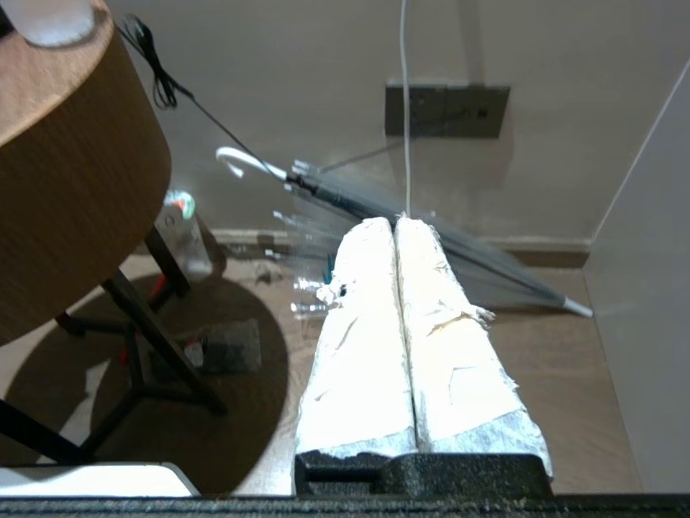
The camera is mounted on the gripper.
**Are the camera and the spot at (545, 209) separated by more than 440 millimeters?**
Yep

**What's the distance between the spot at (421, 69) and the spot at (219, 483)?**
About 691 millimeters

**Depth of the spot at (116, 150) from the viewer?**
About 410 millimeters

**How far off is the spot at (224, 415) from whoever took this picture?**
About 793 millimeters

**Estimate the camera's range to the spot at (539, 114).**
About 692 millimeters

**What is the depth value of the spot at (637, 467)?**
About 706 millimeters

